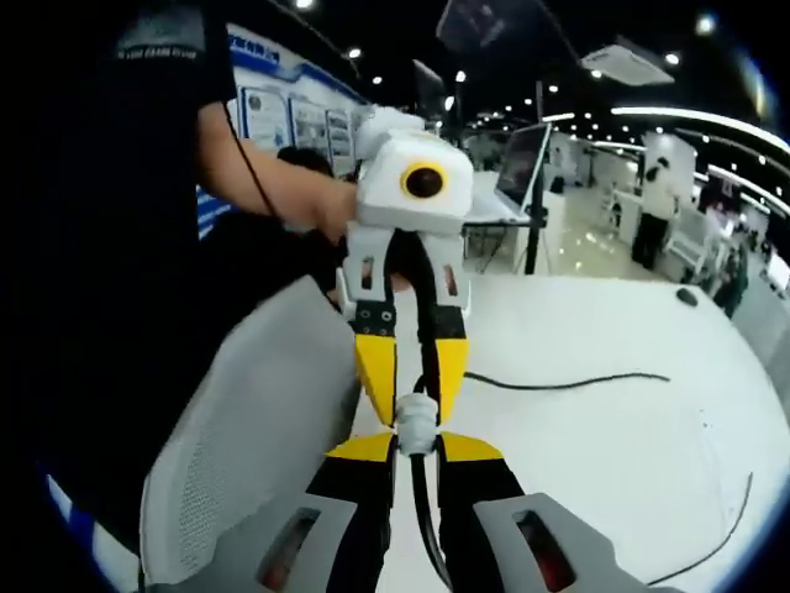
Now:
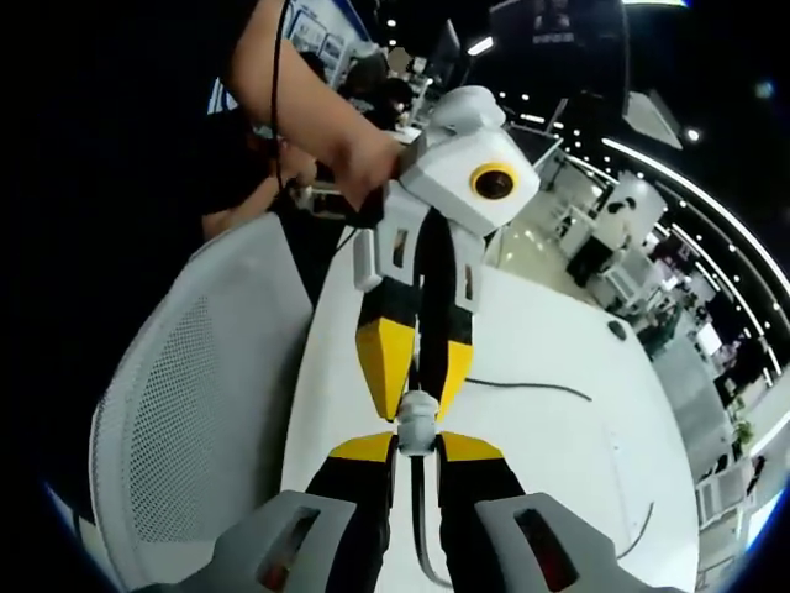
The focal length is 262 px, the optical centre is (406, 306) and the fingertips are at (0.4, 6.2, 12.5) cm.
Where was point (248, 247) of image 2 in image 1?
[287, 312]
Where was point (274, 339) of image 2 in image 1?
[334, 386]
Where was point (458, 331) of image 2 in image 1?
[446, 329]
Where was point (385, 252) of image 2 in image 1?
[354, 281]
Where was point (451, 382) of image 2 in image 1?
[447, 379]
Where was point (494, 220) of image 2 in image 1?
[448, 213]
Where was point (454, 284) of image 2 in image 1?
[434, 286]
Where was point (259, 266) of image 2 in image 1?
[303, 325]
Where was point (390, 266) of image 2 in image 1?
[360, 290]
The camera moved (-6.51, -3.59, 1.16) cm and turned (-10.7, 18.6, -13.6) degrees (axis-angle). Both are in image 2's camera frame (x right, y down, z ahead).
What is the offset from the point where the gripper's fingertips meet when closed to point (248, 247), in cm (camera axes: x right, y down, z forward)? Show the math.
In image 1: (287, 312)
Lens distortion: too large to triangulate
Depth: about 23.9 cm
Right of the camera: about -17.0 cm
Down from the camera: about -6.3 cm
Offset = (right, down, depth) - fingertips = (-17.0, -6.3, 23.9) - (0.4, 6.2, 12.5) = (-17.4, -12.5, 11.4) cm
Between the fingers? no
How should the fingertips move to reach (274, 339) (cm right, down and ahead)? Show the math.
In image 1: (334, 386)
Lens distortion: too large to triangulate
Depth: about 29.4 cm
Right of the camera: about -16.4 cm
Down from the camera: about 4.0 cm
Offset = (right, down, depth) - fingertips = (-16.4, 4.0, 29.4) - (0.4, 6.2, 12.5) = (-16.8, -2.2, 16.9) cm
Between the fingers? no
